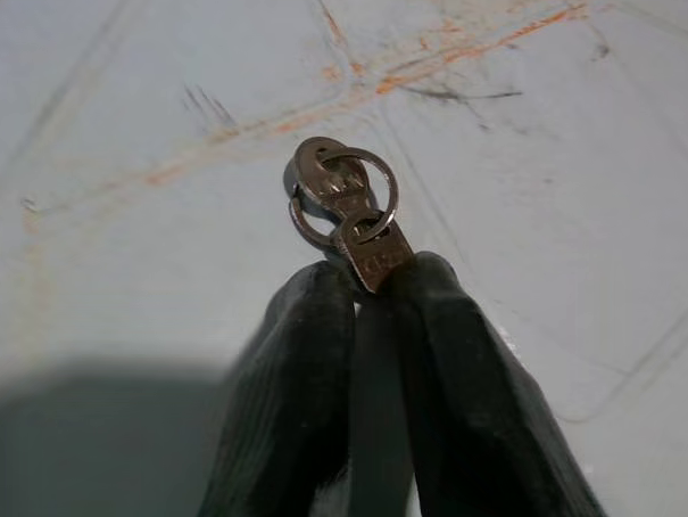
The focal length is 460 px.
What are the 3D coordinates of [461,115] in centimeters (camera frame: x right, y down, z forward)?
(3.4, -4.2, 13.4)

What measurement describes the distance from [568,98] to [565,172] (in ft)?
0.10

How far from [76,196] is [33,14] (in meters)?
0.05

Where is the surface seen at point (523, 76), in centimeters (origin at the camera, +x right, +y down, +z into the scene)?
(5.8, -5.9, 14.6)

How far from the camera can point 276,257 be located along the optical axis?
104mm

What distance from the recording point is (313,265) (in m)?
0.10

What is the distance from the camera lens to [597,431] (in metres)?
0.11

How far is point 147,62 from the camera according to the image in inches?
4.53

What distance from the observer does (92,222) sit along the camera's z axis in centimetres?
9.7

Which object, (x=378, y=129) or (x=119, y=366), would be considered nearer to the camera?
(x=119, y=366)

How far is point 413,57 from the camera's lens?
5.42 inches

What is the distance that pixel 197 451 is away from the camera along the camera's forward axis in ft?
0.28

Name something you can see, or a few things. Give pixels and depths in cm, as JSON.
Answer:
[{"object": "keys", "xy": [346, 212], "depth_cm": 11.6}]

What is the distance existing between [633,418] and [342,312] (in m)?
0.08

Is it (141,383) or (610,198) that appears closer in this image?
(141,383)

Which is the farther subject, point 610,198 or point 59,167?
point 610,198

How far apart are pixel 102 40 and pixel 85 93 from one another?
0.056ft

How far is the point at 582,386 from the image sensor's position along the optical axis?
0.362 ft
